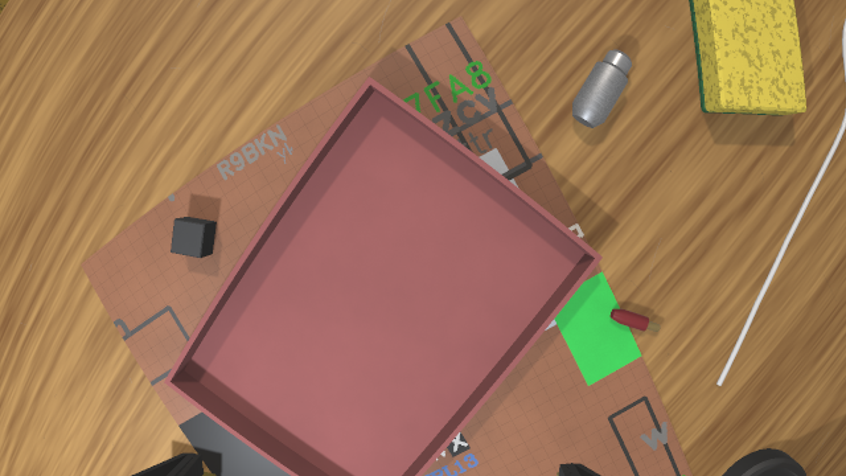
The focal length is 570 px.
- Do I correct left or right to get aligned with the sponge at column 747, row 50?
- From what I can see, right.
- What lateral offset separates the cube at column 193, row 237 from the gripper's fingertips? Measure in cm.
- Roughly 13.9 centimeters left for the cube at column 193, row 237.
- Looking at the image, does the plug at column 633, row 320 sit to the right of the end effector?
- Yep.
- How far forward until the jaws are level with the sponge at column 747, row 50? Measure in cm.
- 21.1 centimeters along the approach axis.
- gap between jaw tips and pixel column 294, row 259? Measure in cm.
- I'd put it at 25.9 centimeters.
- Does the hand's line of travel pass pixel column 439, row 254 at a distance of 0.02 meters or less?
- Nope.
